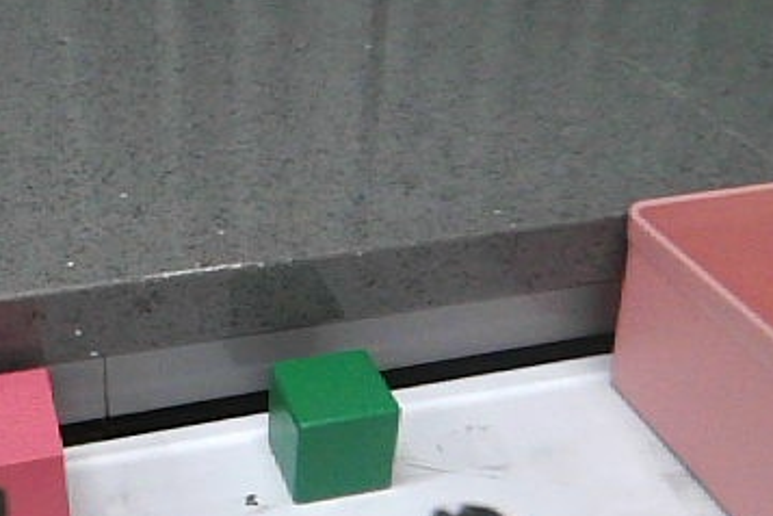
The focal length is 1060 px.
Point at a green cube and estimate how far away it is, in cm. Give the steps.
Pixel: (334, 408)
Edge pixels: (323, 357), (345, 494)
Span in pixels = √((345 − 323)² + (494 − 357)²) = 139 px
Actual span ≈ 6.4 cm
Distance = focal length × actual span ÷ span in pixels = 1060 × 6.4 ÷ 139 = 48.8 cm
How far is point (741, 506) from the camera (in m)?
0.47
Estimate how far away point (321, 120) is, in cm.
61.3
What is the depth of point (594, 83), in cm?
66.0
